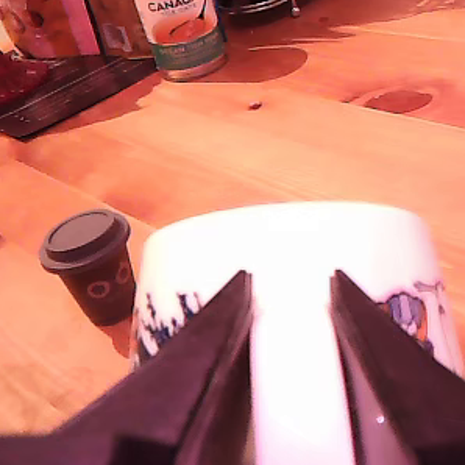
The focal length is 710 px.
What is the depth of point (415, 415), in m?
0.082
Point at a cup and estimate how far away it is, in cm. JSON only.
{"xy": [83, 250], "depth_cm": 27.5}
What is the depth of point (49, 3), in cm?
59.4
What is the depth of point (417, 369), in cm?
9.3
